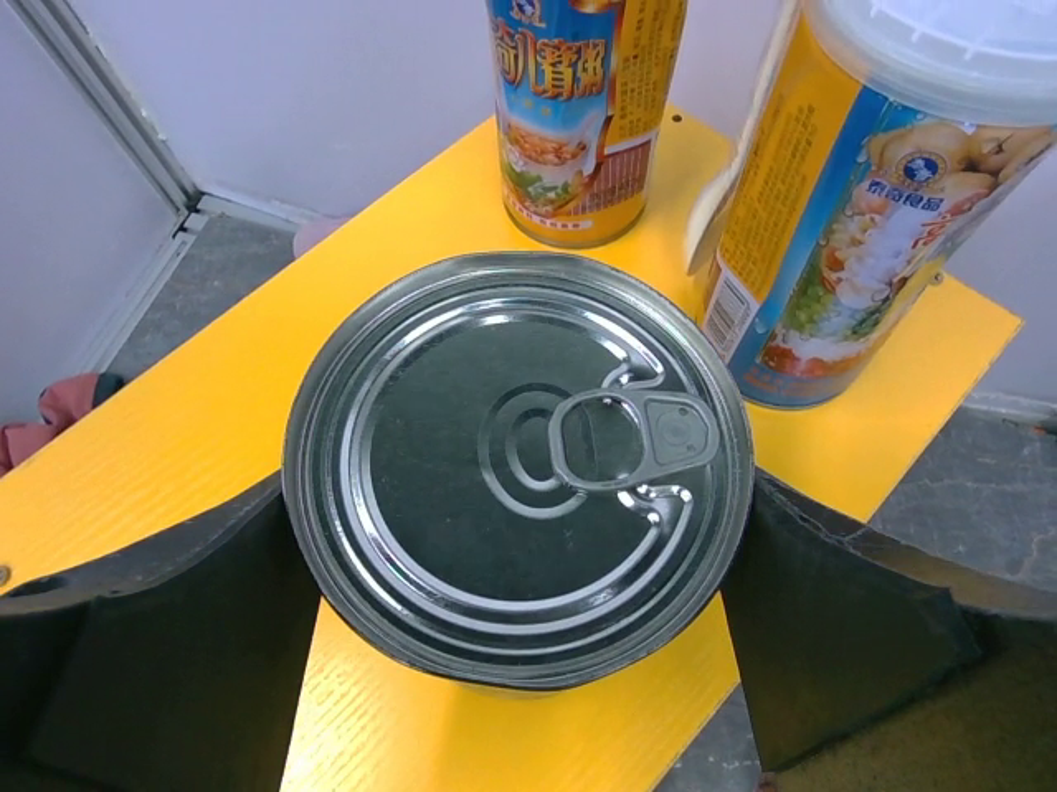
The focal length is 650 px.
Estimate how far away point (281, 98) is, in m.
0.589
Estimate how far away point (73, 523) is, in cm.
23.2
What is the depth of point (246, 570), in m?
0.098
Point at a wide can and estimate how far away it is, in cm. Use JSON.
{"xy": [585, 66], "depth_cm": 19.9}
